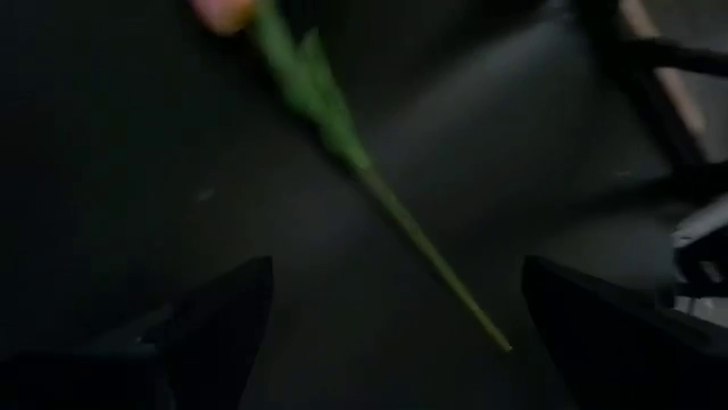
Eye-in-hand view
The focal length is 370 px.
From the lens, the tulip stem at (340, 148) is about twenty-four centimetres away.
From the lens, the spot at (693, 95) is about fifty-seven centimetres away.
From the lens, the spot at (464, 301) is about twenty-eight centimetres away.
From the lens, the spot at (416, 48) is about thirty centimetres away.
